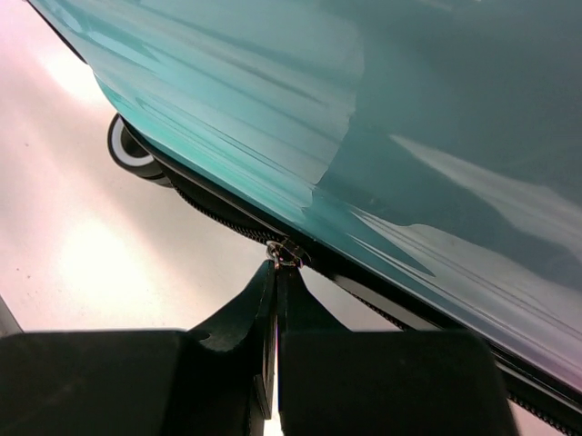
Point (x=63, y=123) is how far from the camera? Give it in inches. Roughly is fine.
12 inches

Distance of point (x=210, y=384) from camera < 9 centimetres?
Yes

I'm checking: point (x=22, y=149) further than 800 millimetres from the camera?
No

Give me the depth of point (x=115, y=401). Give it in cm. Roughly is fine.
3 centimetres

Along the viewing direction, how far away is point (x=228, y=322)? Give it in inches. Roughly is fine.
3 inches

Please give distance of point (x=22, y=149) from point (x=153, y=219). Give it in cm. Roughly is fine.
15 centimetres

